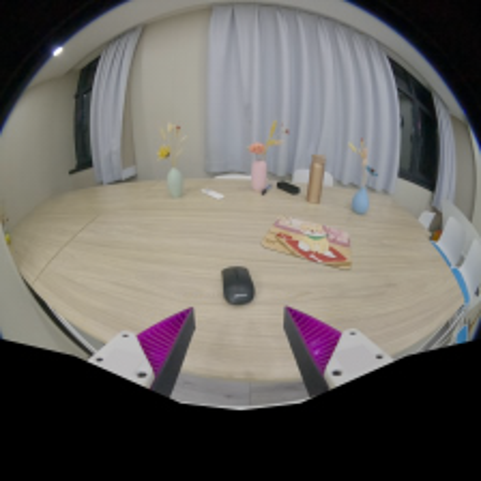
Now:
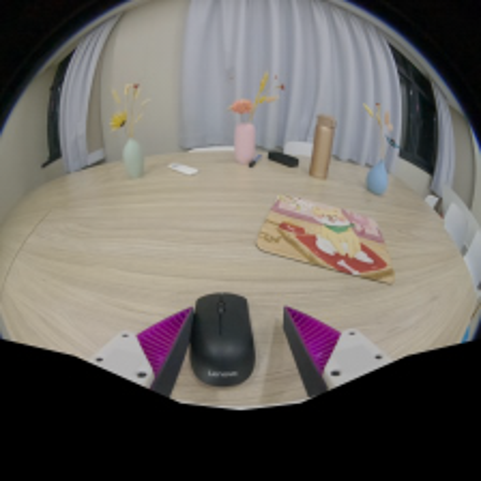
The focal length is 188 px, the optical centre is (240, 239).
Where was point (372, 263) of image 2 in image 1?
[335, 257]
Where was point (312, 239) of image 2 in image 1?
[296, 242]
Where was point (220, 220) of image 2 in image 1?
[240, 230]
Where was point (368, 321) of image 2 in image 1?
[323, 286]
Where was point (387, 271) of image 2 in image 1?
[346, 263]
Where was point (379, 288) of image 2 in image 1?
[336, 271]
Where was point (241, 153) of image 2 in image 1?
[256, 183]
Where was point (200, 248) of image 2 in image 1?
[229, 244]
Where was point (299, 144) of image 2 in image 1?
[305, 172]
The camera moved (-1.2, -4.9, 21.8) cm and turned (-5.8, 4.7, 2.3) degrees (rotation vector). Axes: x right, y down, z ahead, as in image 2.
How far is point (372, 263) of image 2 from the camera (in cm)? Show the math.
In image 1: (335, 257)
Lens distortion: too large to triangulate
Estimated depth ≈ 26.3 cm
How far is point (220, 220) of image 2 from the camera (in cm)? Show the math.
In image 1: (240, 230)
Lens distortion: small
With the camera's turn undone = (240, 230) rotated by (5.8, -4.7, -2.3) degrees = (224, 211)
Parallax in y = 211 - 220 = -9 px, too small to triangulate
Estimated depth ≈ 34.5 cm
